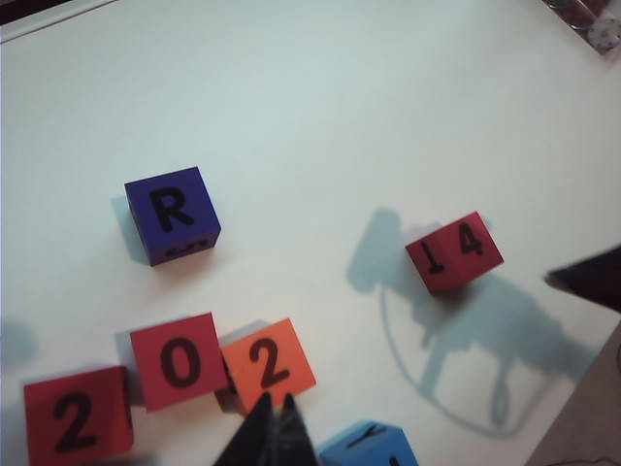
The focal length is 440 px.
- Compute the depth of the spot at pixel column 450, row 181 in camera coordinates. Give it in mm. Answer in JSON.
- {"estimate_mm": 452}
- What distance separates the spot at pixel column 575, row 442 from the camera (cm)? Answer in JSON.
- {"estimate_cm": 41.3}
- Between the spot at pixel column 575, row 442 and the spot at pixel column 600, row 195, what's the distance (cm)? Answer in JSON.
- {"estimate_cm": 27.4}
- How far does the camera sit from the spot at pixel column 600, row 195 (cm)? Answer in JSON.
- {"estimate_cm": 51.5}
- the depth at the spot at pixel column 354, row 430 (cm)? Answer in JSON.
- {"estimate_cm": 35.1}
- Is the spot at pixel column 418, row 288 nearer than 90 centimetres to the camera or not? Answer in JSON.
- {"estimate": true}
